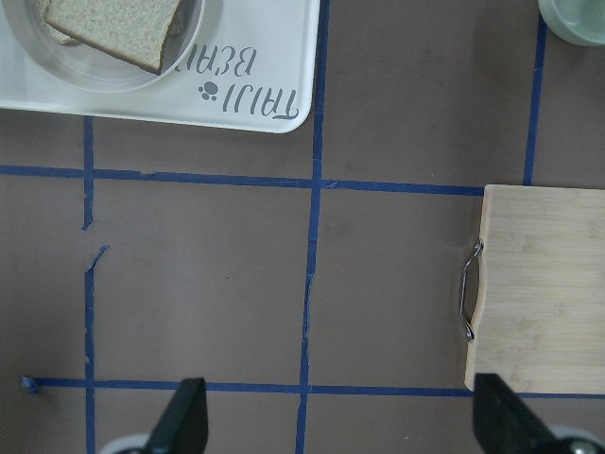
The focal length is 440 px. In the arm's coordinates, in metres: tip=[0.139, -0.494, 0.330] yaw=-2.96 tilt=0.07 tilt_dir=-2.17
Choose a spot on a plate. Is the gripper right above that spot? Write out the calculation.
Plate: pixel (82, 66)
Going straight down, the gripper lands at: (302, 260)
Error right in the image ≈ -0.222 m
Error up in the image ≈ 0.212 m
Image right, in the arm's axes = (cos(yaw), sin(yaw)) = (cos(-2.96), sin(-2.96)) = (-0.984, -0.181)
Image up, in the arm's axes = (-sin(yaw), cos(yaw)) = (0.181, -0.984)
Move = error right × image right + error up × image up = -0.222 × (-0.984, -0.181) + 0.212 × (0.181, -0.984) = (0.257, -0.168) m
New position = tip + move = (0.139, -0.494) + (0.257, -0.168) = (0.396, -0.662) m
Length of the move = √(0.257² + (-0.168)²) = 0.307 m
Lined up (within 0.02 m)? 0.307 ≥ 0.02, so no
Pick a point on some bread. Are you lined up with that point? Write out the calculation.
Bread: pixel (127, 28)
Going straight down, the gripper lands at: (302, 260)
Error right in the image ≈ -0.160 m
Error up in the image ≈ 0.232 m
Image right, in the arm's axes = (cos(yaw), sin(yaw)) = (cos(-2.96), sin(-2.96)) = (-0.984, -0.181)
Image up, in the arm's axes = (-sin(yaw), cos(yaw)) = (0.181, -0.984)
Move = error right × image right + error up × image up = -0.160 × (-0.984, -0.181) + 0.232 × (0.181, -0.984) = (0.199, -0.199) m
New position = tip + move = (0.139, -0.494) + (0.199, -0.199) = (0.338, -0.693) m
Length of the move = √(0.199² + (-0.199)²) = 0.281 m
Lined up (within 0.02 m)? 0.281 ≥ 0.02, so no
